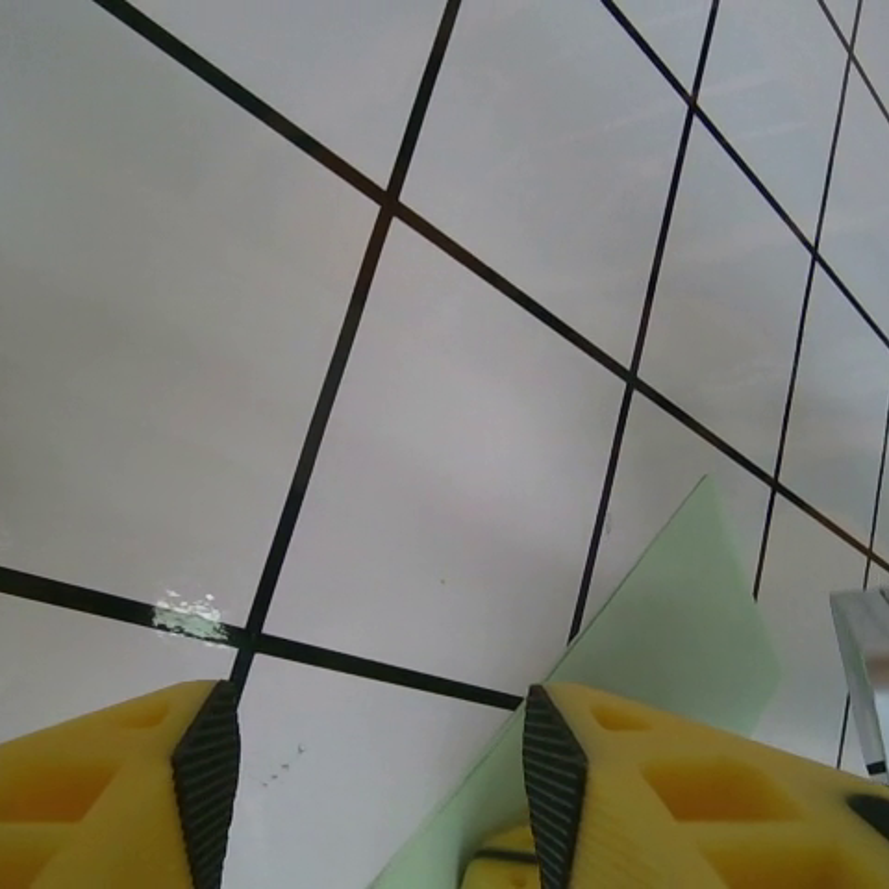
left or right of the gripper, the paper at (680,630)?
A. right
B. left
A.
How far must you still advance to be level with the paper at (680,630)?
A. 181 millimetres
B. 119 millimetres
B.
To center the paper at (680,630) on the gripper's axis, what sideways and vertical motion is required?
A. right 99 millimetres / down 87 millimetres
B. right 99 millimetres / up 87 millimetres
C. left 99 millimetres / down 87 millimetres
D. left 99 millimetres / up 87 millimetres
A.
